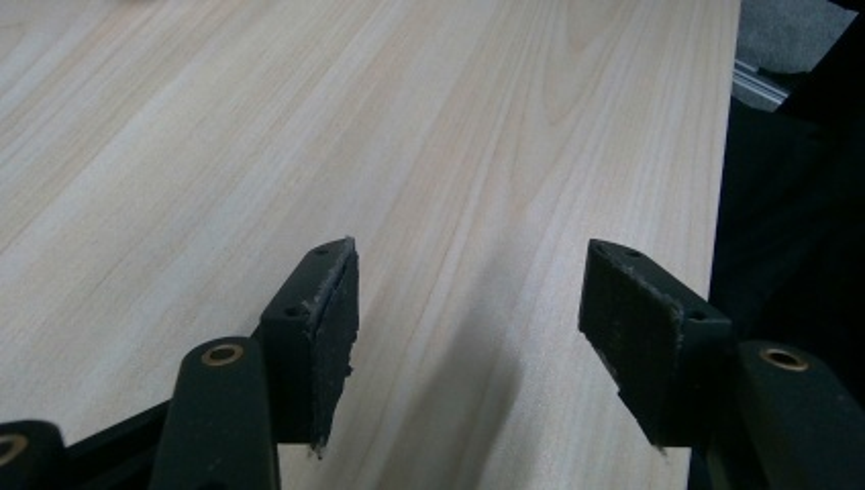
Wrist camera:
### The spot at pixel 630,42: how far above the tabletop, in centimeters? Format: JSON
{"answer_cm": 0.0}

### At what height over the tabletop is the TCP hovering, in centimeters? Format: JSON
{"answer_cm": 1.8}

